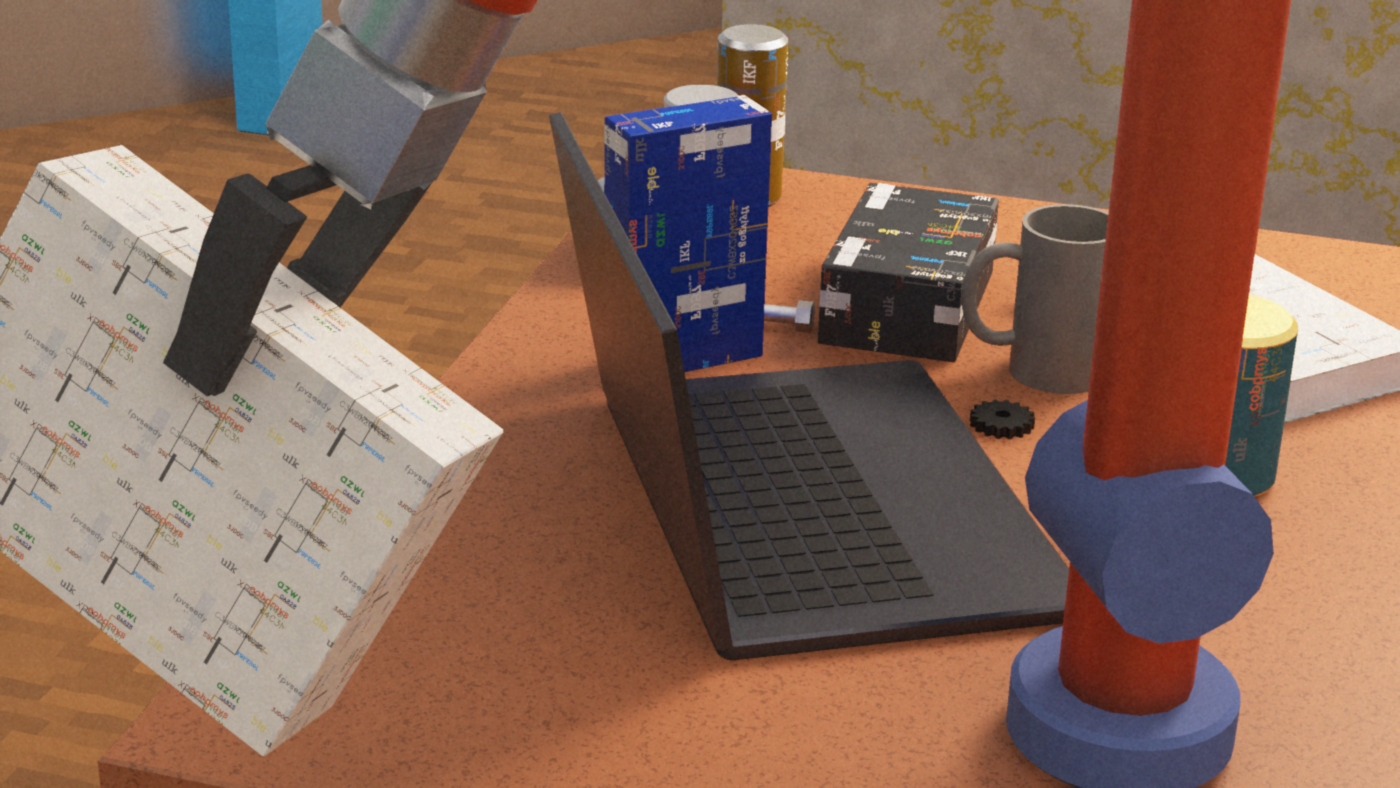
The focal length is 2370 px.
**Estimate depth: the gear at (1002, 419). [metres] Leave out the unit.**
1.50

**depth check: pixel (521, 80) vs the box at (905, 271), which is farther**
pixel (521, 80)

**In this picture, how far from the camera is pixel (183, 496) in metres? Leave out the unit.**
0.98

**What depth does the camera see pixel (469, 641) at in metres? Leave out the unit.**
1.27

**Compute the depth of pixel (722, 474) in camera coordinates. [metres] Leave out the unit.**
1.42

